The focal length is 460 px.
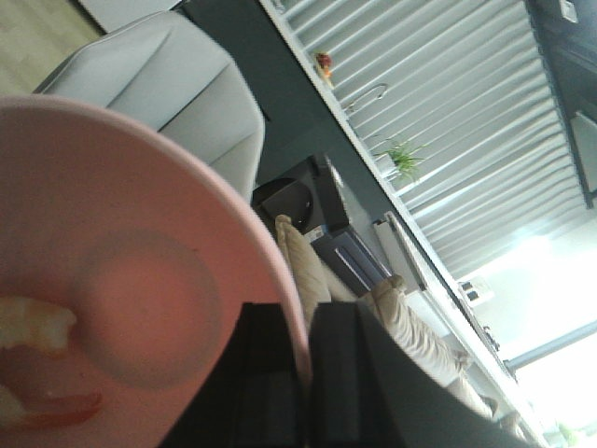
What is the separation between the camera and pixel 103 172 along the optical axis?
0.144 m

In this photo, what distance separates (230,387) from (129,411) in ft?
0.336

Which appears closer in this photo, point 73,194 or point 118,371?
point 73,194

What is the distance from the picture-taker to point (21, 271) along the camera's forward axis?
165 millimetres

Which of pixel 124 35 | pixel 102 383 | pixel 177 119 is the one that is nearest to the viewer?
pixel 102 383

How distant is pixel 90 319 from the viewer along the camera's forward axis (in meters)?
0.174

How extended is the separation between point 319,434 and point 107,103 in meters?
1.004

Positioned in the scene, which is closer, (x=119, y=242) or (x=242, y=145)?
(x=119, y=242)

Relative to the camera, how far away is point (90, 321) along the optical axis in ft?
0.570

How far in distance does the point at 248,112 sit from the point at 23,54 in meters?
1.664

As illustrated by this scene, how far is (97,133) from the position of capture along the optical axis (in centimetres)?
12.7

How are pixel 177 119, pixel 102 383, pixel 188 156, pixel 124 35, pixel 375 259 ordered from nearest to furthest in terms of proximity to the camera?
pixel 188 156 → pixel 102 383 → pixel 124 35 → pixel 177 119 → pixel 375 259

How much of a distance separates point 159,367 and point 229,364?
3.54 inches

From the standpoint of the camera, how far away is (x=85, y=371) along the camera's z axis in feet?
0.570

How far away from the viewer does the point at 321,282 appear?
63.49 inches

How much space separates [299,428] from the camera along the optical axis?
0.081 metres

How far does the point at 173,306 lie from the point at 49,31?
9.354 feet

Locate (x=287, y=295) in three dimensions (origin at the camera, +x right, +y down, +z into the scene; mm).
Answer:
(-2, 19, 106)

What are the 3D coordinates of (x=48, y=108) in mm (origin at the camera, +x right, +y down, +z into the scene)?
(-65, -27, 122)

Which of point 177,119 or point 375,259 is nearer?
point 177,119

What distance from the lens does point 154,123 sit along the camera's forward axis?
41.81 inches

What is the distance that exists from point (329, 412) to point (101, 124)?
3.61 inches

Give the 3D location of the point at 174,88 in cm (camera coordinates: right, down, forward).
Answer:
(-27.1, -28.0, 103.4)
